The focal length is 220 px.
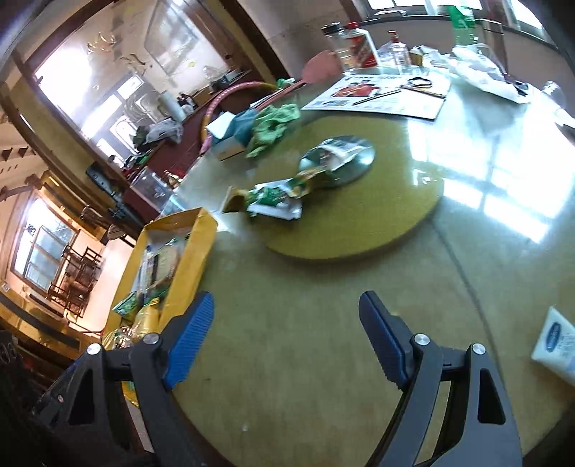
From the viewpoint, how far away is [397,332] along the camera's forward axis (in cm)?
7.4

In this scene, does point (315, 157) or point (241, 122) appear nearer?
point (315, 157)

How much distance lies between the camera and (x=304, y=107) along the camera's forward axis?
474 mm

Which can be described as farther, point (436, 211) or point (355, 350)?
point (436, 211)

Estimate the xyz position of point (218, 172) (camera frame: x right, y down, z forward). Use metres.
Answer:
(-0.160, -0.152, 0.494)

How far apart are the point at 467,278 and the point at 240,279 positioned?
0.943ft

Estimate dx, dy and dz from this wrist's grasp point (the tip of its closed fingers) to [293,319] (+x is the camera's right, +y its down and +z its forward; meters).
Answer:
(0.007, 0.058, 0.110)

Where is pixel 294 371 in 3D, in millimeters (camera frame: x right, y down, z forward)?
(9, 143, 204)

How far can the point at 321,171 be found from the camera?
0.270 metres

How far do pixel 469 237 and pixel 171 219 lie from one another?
1.520 ft

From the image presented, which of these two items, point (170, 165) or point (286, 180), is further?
point (170, 165)

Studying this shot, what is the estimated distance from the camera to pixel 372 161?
0.282m

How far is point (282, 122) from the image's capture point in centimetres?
43.7

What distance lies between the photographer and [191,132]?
1250 millimetres

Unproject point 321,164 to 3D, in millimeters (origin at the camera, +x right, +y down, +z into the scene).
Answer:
(51, -103, 301)

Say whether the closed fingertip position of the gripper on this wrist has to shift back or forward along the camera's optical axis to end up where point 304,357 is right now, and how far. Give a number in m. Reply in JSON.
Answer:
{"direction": "forward", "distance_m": 0.078}

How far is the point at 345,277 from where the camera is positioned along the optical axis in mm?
236

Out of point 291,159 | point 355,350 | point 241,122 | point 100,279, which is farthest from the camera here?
point 100,279

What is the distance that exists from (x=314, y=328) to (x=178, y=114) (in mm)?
1514

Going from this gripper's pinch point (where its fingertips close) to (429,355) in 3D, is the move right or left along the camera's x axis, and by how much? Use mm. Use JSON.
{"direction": "right", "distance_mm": 51}

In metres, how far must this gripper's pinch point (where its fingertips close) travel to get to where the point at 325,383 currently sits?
0.127

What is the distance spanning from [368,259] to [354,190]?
93mm

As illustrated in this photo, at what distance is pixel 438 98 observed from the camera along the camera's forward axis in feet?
0.932

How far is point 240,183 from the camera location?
413 mm

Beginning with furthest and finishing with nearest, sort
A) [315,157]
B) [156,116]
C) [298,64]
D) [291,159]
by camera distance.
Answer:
[298,64]
[156,116]
[291,159]
[315,157]

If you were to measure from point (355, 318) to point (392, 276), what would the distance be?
5.9cm

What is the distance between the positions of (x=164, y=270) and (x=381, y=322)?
30.4 cm
